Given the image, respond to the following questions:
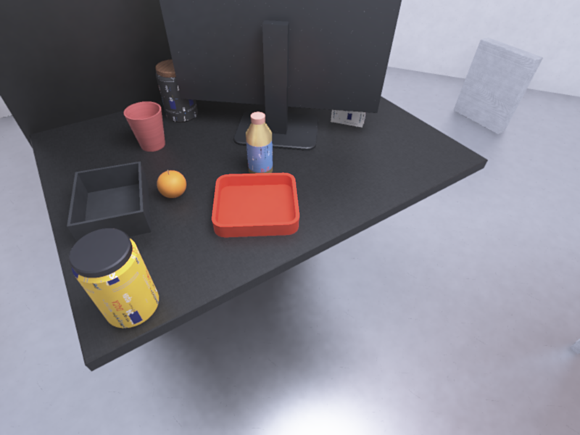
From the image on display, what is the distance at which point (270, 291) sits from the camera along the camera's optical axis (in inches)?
64.56

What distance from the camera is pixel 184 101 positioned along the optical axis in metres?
0.954

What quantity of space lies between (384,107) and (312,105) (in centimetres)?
29.2

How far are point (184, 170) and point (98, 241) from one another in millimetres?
384

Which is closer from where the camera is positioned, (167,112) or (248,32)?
(248,32)

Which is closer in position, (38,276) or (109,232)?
(109,232)

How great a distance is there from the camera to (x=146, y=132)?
84.9 centimetres

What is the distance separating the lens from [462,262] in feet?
5.837

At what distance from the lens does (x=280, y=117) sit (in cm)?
91.3

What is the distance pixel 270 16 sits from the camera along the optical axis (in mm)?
768

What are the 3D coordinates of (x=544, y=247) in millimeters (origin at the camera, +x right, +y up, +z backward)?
(1344, -159, -1860)

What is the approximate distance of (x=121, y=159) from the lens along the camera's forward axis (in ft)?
2.867

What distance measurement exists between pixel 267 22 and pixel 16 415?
1553mm

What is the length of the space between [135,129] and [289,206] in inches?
16.59

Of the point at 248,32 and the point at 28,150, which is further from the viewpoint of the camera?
the point at 28,150

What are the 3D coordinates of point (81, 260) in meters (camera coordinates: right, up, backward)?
(-0.278, -0.058, -0.469)

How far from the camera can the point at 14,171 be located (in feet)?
7.250
